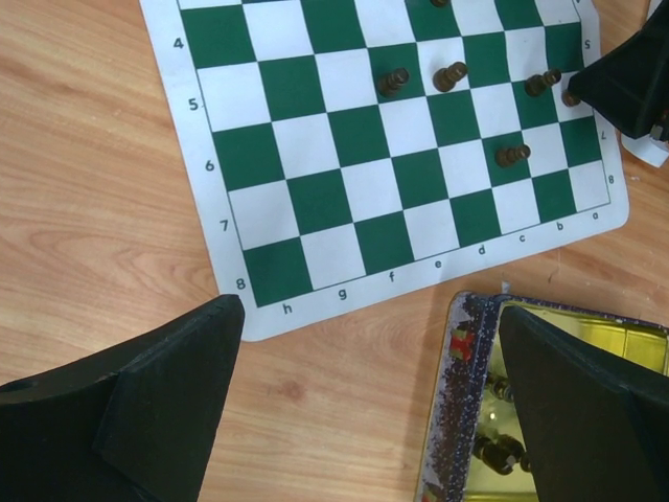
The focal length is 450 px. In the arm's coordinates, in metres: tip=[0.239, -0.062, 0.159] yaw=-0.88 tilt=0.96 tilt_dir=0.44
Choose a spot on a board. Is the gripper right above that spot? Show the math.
Board: pixel (361, 204)
Where the gripper would land: (293, 293)
Offset right in the image ≈ 0.043 m
Offset up in the image ≈ 0.060 m
Image right, in the arm's axes = (cos(yaw), sin(yaw)) = (cos(-0.88), sin(-0.88)) = (0.637, -0.771)
Image up, in the arm's axes = (-sin(yaw), cos(yaw)) = (0.771, 0.637)
Move = offset right · image right + offset up · image up = 0.043 · (0.637, -0.771) + 0.060 · (0.771, 0.637) = (0.074, 0.005) m
Goal = tip + move = (0.239, -0.062) + (0.074, 0.005) = (0.313, -0.057) m
Distance to move = √(0.074² + 0.005²) = 0.074 m
Lined up (within 0.02 m)? 0.074 ≥ 0.02, so no
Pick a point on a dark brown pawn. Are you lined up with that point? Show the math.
Dark brown pawn: pixel (446, 77)
Where the gripper would land: (293, 293)
Offset right in the image ≈ 0.097 m
Offset up in the image ≈ 0.148 m
Image right, in the arm's axes = (cos(yaw), sin(yaw)) = (cos(-0.88), sin(-0.88)) = (0.637, -0.771)
Image up, in the arm's axes = (-sin(yaw), cos(yaw)) = (0.771, 0.637)
Move = offset right · image right + offset up · image up = 0.097 · (0.637, -0.771) + 0.148 · (0.771, 0.637) = (0.176, 0.019) m
Goal = tip + move = (0.239, -0.062) + (0.176, 0.019) = (0.415, -0.043) m
Distance to move = √(0.176² + 0.019²) = 0.177 m
Lined up (within 0.02 m)? 0.177 ≥ 0.02, so no
